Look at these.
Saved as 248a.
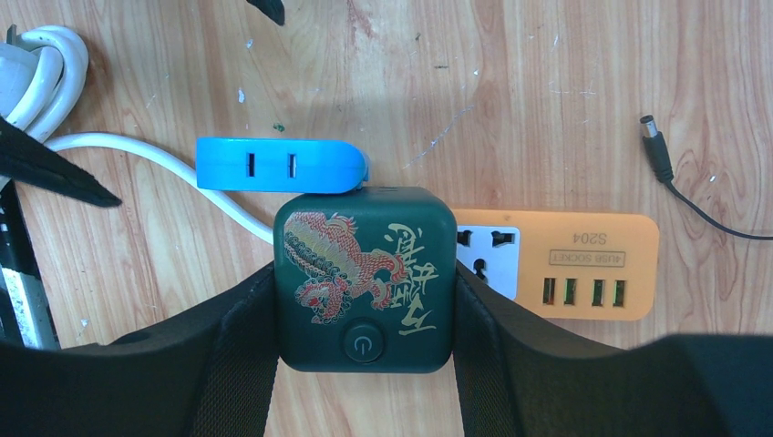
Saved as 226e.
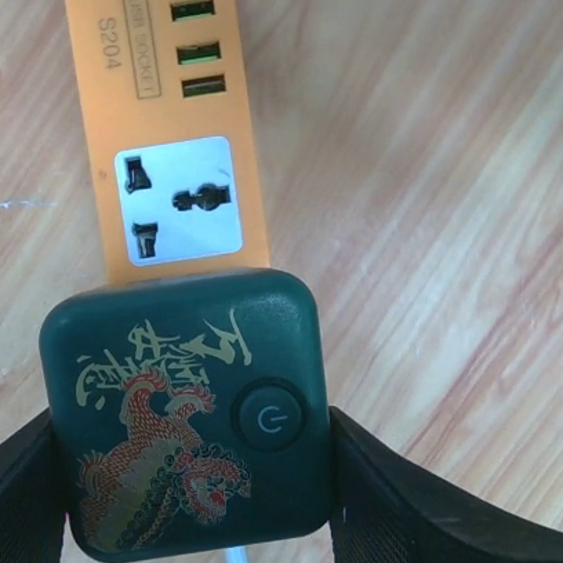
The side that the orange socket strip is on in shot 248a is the right.
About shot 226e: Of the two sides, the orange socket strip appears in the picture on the left.
